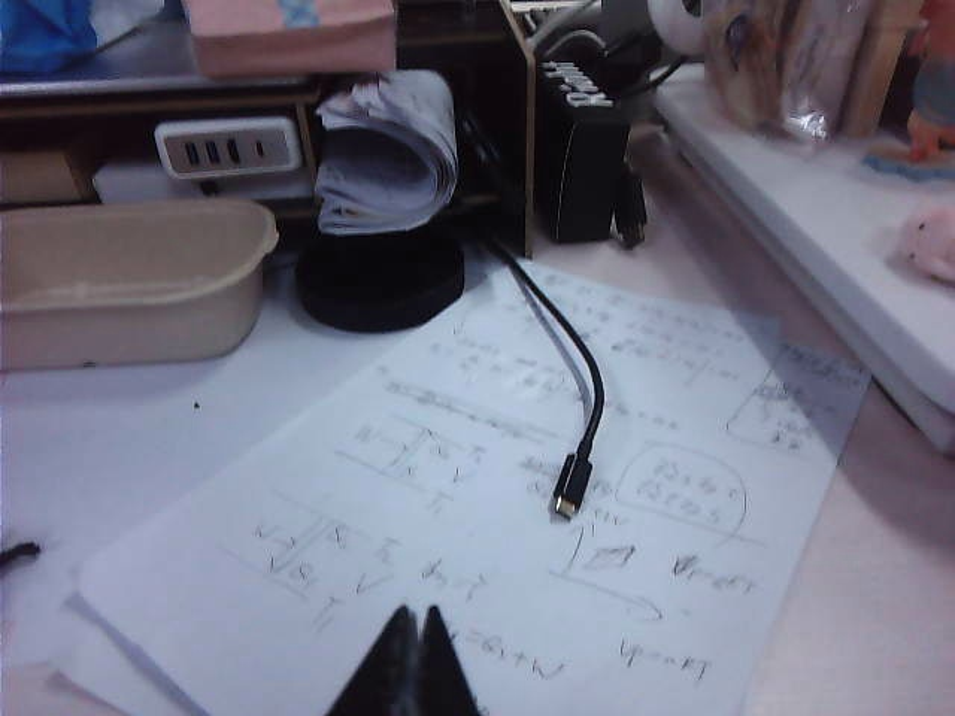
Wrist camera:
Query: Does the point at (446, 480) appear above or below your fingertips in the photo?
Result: above
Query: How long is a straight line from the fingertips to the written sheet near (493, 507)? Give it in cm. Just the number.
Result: 17.8
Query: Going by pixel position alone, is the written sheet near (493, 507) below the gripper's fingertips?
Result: no
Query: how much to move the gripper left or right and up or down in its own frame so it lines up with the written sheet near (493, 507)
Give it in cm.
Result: right: 0.9 and down: 11.2
